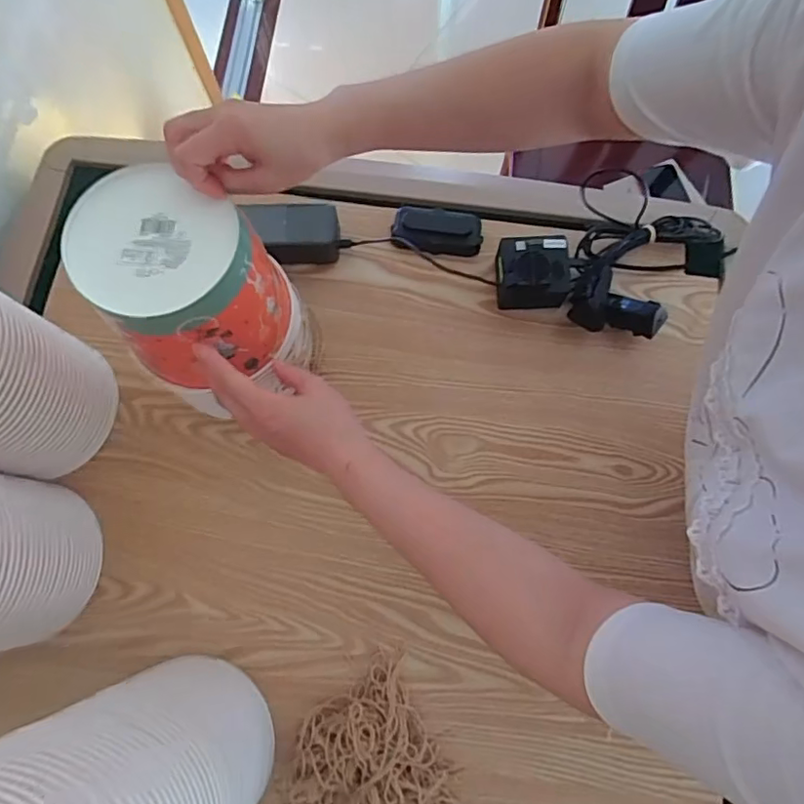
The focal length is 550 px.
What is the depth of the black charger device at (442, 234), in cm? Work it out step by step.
Edge pixels: (391, 228), (482, 236)
Physical size: about 11.1 cm
Size in pixels = sqrt((482 - 391)^2 + (236 - 228)^2) = 91 px
Depth = focal length * physical size / size in pixels = 550 * 11.1 / 91 = 67.1 cm
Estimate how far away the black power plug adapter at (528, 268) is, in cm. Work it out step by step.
Edge pixels: (495, 272), (571, 272)
Physical size: about 9.0 cm
Size in pixels = 571 - 495 = 76 px
Depth = focal length * physical size / size in pixels = 550 * 9.0 / 76 = 65.1 cm
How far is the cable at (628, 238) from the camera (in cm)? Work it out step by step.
Edge pixels: (654, 167), (653, 337)
Physical size: about 20.0 cm
Size in pixels = sqrt((654 - 653)^2 + (337 - 167)^2) = 170 px
Depth = focal length * physical size / size in pixels = 550 * 20.0 / 170 = 64.7 cm
